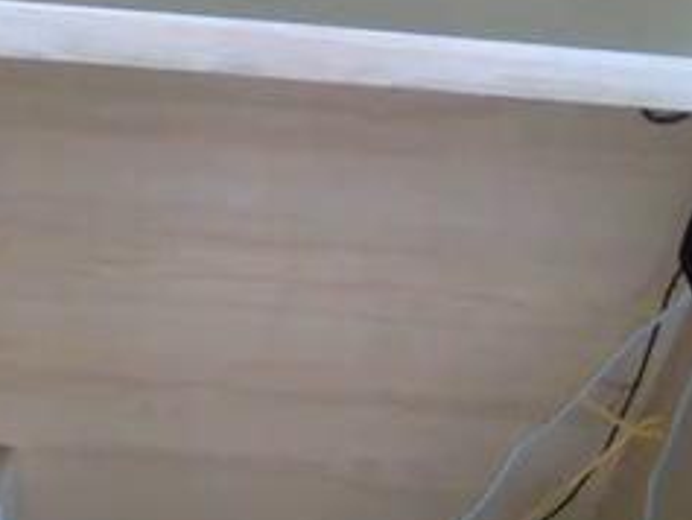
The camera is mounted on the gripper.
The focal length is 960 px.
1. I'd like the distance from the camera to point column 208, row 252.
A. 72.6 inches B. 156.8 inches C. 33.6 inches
C
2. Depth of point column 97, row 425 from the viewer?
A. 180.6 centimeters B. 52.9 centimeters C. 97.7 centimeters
C
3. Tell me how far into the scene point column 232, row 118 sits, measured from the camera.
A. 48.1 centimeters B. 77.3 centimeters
B
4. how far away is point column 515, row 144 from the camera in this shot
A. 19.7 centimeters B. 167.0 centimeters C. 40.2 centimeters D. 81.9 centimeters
D
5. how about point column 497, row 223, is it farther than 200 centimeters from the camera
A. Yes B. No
B
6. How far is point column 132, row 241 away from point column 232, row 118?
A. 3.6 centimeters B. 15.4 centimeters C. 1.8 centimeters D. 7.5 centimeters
B
